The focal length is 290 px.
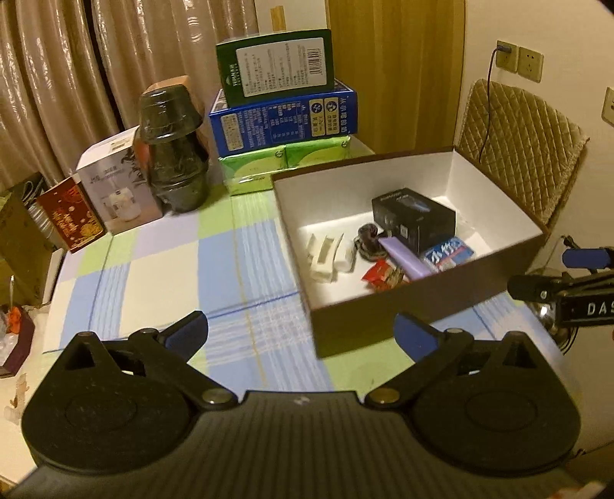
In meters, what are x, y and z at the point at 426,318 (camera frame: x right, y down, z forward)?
(0.155, 0.091, 0.322)

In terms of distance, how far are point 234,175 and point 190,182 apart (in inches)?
3.50

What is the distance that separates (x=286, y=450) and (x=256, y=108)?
0.515m

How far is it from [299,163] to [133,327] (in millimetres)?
424

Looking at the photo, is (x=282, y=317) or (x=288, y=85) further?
(x=288, y=85)

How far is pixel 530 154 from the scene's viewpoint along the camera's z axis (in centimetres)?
56.6

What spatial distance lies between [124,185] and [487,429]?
0.607 metres

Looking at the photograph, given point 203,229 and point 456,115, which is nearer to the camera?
point 203,229

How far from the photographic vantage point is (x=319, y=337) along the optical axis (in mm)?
285

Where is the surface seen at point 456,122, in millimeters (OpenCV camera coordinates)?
(566, -448, 867)

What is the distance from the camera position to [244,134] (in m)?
0.499

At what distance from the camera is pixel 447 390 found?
57 millimetres

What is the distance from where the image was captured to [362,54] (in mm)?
617

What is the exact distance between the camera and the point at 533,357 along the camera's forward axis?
0.062m

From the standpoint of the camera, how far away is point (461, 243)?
0.390 metres

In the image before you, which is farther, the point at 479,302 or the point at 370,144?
the point at 370,144

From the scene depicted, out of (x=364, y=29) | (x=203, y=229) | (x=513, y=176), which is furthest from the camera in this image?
(x=513, y=176)

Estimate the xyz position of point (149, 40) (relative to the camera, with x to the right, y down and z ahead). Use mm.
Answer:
(-720, -966, 953)

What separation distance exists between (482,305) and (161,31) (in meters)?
1.572

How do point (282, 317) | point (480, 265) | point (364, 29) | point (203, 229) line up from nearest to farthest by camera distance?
1. point (480, 265)
2. point (282, 317)
3. point (203, 229)
4. point (364, 29)

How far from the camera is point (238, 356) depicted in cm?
33.9

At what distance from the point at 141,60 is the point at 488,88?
1468 mm

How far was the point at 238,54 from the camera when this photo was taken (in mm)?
396
